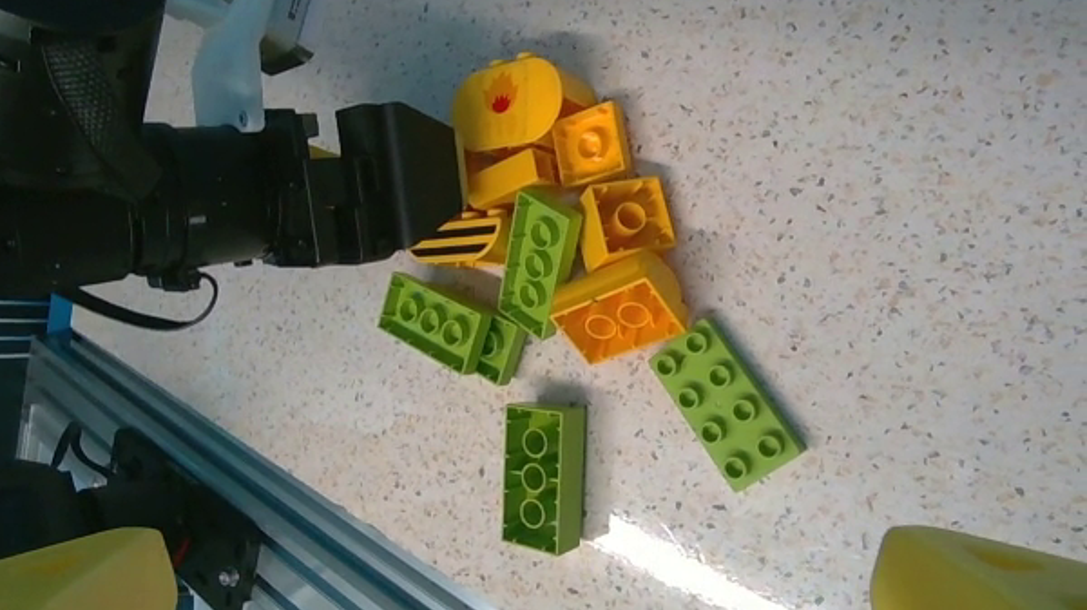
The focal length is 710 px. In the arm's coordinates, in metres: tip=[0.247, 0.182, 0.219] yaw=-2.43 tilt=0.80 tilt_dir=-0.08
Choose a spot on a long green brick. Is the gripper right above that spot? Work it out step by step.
Long green brick: at (497, 364)
Going straight down, the gripper lands at: (851, 424)
Error right in the image ≈ -0.158 m
Error up in the image ≈ 0.023 m
Image right, in the arm's axes = (cos(yaw), sin(yaw)) = (cos(-2.43), sin(-2.43)) = (-0.757, -0.653)
Image up, in the arm's axes = (-sin(yaw), cos(yaw)) = (0.653, -0.757)
Move = error right × image right + error up × image up = -0.158 × (-0.757, -0.653) + 0.023 × (0.653, -0.757) = (0.135, 0.086) m
New position = tip + move = (0.247, 0.182) + (0.135, 0.086) = (0.382, 0.268) m
Distance to move = √(0.135² + 0.086²) = 0.160 m
Lined up (within 0.02 m)? 0.160 ≥ 0.02, so no
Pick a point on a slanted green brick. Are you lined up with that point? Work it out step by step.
Slanted green brick: at (546, 227)
Going straight down, the gripper lands at: (851, 424)
Error right in the image ≈ -0.112 m
Error up in the image ≈ 0.082 m
Image right, in the arm's axes = (cos(yaw), sin(yaw)) = (cos(-2.43), sin(-2.43)) = (-0.757, -0.653)
Image up, in the arm's axes = (-sin(yaw), cos(yaw)) = (0.653, -0.757)
Move = error right × image right + error up × image up = -0.112 × (-0.757, -0.653) + 0.082 × (0.653, -0.757) = (0.138, 0.011) m
New position = tip + move = (0.247, 0.182) + (0.138, 0.011) = (0.385, 0.193) m
Distance to move = √(0.138² + 0.011²) = 0.138 m
Lined up (within 0.02 m)? 0.138 ≥ 0.02, so no
